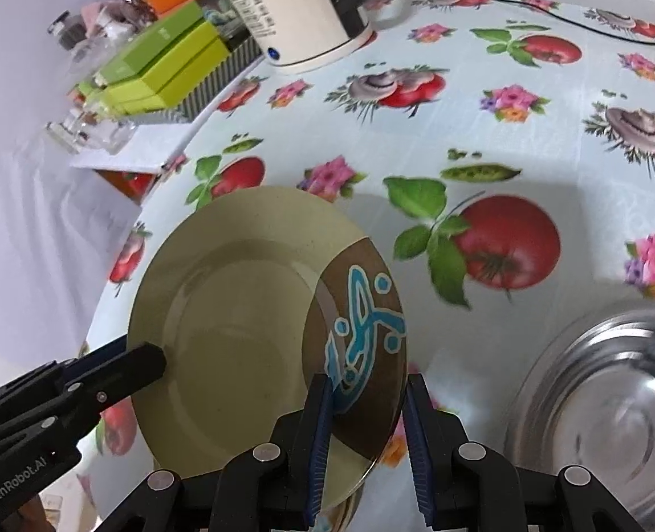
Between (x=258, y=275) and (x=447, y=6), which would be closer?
(x=258, y=275)

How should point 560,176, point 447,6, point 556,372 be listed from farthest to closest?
point 447,6 → point 560,176 → point 556,372

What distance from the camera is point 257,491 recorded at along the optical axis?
0.06m

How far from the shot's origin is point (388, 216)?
0.766ft

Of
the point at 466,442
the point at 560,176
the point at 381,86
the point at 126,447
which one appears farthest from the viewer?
the point at 381,86

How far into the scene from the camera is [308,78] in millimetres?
375

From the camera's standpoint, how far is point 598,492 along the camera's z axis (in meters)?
0.05

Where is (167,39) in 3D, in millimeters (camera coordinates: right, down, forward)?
(-248, -343, 409)

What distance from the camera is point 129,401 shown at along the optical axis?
10.56 inches

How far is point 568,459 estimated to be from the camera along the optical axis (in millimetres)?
123

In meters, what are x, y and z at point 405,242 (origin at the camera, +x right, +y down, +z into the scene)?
(0.049, -0.015, 0.219)

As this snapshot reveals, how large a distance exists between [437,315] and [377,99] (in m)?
0.22

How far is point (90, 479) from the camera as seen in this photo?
0.25 m

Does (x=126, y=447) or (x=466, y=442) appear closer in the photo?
(x=466, y=442)

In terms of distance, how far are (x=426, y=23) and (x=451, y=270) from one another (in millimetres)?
351

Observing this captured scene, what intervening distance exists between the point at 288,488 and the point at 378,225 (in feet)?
0.62

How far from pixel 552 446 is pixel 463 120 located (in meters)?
0.24

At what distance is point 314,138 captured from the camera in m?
0.31

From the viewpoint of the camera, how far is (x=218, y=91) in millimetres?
475

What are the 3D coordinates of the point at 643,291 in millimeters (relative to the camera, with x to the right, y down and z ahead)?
(178, 10, 139)

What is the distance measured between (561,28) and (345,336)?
1.375ft

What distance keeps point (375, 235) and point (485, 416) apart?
0.436 feet

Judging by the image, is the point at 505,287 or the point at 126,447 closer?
the point at 505,287
